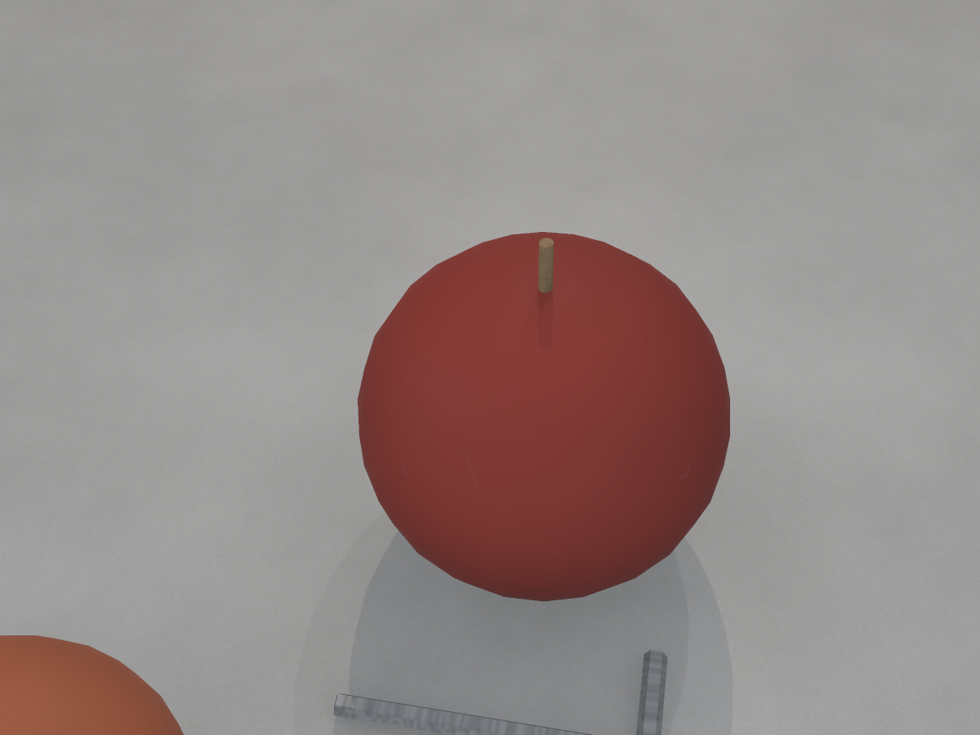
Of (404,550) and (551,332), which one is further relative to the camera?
(404,550)

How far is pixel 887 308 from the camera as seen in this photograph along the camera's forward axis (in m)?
0.284

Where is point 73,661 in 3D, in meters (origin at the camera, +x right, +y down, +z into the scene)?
(-0.061, 0.043, 0.166)

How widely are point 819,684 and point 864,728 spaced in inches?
0.43

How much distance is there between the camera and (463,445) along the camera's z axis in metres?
0.186

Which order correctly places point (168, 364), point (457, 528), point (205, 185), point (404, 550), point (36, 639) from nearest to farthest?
point (36, 639), point (457, 528), point (404, 550), point (168, 364), point (205, 185)

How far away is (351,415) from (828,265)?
0.433ft

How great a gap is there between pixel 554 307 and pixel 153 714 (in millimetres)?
90

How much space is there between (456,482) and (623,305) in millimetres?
42

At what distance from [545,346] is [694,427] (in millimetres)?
30

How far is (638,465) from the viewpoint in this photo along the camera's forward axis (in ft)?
0.611

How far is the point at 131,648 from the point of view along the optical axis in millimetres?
221

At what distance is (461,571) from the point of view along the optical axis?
0.662ft

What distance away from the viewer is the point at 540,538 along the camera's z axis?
0.618 feet

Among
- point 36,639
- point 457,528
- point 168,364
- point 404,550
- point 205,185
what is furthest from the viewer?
point 205,185

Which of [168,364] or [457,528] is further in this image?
[168,364]

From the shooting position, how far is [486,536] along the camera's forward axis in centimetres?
19.0

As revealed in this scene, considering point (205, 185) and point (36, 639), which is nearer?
point (36, 639)

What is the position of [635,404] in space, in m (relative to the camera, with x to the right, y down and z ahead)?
(0.024, 0.006, 0.186)

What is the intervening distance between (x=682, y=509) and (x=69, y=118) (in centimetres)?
24.9

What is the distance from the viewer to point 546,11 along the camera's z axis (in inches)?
15.43

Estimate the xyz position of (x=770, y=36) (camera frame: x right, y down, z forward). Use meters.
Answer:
(0.094, -0.111, 0.378)

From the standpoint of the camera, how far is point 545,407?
0.600ft
